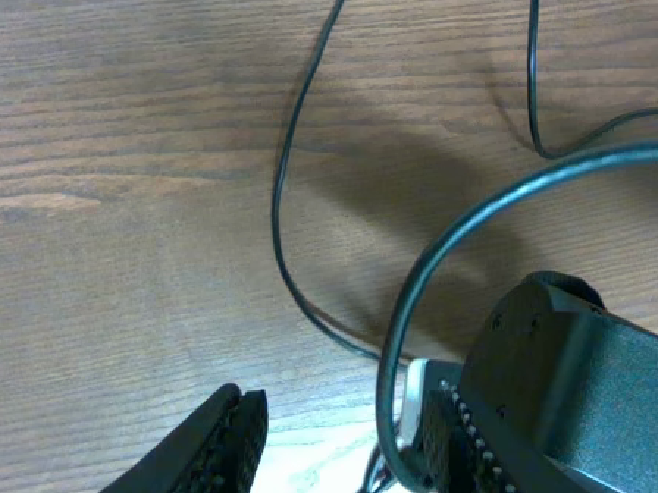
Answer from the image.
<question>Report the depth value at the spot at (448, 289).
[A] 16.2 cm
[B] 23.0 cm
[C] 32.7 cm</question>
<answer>C</answer>
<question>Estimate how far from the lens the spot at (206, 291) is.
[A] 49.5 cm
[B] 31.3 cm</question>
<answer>B</answer>
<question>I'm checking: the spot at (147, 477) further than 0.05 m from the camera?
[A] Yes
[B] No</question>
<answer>A</answer>
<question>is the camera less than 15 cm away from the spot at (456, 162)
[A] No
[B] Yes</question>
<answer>A</answer>
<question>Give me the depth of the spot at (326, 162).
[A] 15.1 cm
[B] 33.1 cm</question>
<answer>B</answer>
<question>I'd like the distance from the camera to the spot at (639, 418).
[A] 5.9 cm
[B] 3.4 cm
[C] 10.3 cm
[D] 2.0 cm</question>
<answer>C</answer>
